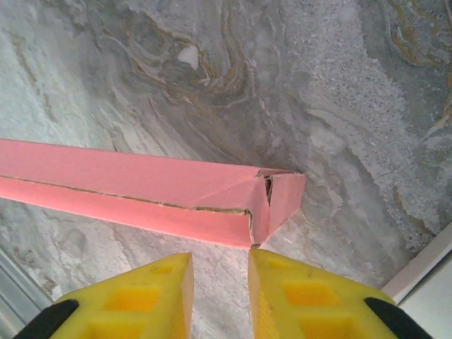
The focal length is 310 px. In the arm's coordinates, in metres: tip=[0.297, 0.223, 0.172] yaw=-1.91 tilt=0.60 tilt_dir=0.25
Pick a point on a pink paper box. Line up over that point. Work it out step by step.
Pink paper box: at (233, 205)
Going straight down, the gripper lands at: (292, 202)
Gap right in the picture ≈ 0.003 m
Gap up in the picture ≈ 0.017 m
Picture right, in the arm's axes = (cos(yaw), sin(yaw)) = (cos(-1.91), sin(-1.91)) = (-0.333, -0.943)
Picture up, in the arm's axes = (-sin(yaw), cos(yaw)) = (0.943, -0.333)
Move = gap right * picture right + gap up * picture up = 0.003 * (-0.333, -0.943) + 0.017 * (0.943, -0.333) = (0.015, -0.008) m
Target = tip + move = (0.297, 0.223) + (0.015, -0.008) = (0.312, 0.215) m
Distance to move = sqrt(0.015^2 + (-0.008)^2) = 0.017 m
Lined up already (within 0.02 m)? 0.017 < 0.02, so yes
